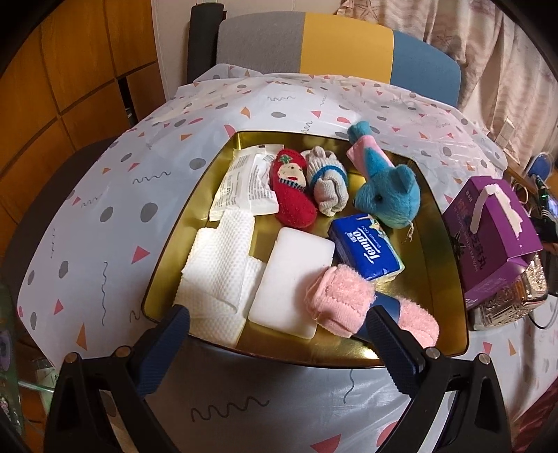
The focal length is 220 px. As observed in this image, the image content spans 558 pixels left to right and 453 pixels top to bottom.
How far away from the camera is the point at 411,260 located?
0.723ft

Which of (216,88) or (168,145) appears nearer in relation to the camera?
(168,145)

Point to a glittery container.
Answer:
(512, 296)

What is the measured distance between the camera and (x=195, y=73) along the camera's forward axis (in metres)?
0.750

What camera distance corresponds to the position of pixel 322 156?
0.831 ft

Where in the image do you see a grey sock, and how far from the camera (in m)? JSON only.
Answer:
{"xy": [327, 181], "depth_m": 0.208}

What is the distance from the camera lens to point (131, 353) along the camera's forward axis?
6.2cm

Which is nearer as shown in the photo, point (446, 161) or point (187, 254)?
point (187, 254)

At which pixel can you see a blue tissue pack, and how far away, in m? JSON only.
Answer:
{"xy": [366, 247], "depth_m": 0.189}

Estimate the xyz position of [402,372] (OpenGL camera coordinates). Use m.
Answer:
(0.051, -0.052, -0.064)

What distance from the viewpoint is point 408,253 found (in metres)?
0.227

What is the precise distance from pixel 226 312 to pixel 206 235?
0.086 meters

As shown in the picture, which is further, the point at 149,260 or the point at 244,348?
the point at 149,260

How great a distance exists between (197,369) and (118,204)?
28.2 cm

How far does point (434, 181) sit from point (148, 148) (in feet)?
1.890

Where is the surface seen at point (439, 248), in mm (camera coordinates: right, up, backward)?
(184, -6, -193)

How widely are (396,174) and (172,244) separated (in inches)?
8.68

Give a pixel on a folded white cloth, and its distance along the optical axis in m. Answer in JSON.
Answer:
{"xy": [216, 272], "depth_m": 0.196}

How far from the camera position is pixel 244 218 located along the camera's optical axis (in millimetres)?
226

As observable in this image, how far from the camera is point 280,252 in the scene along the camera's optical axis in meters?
0.202

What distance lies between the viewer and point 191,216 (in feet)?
0.683

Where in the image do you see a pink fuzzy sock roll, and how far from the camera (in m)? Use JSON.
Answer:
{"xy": [341, 299], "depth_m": 0.145}

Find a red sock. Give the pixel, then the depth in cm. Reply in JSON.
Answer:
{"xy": [293, 188], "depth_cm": 23.1}
